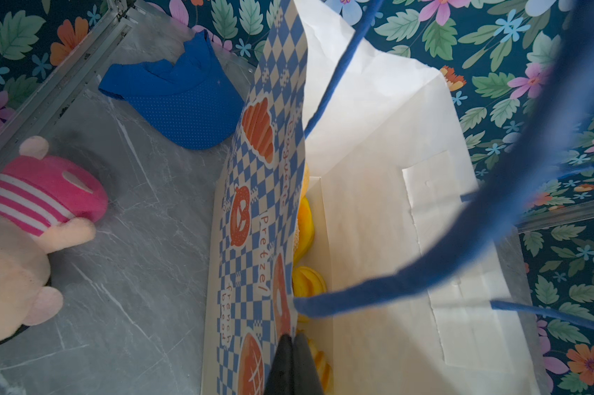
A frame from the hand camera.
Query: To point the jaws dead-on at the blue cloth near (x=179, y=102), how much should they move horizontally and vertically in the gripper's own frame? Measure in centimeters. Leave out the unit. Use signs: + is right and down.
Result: (-18, -7)
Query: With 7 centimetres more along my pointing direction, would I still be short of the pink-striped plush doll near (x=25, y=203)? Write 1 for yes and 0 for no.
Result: 1
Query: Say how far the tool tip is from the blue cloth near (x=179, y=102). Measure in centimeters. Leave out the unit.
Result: 39
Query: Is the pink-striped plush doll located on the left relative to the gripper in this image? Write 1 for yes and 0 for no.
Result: 1
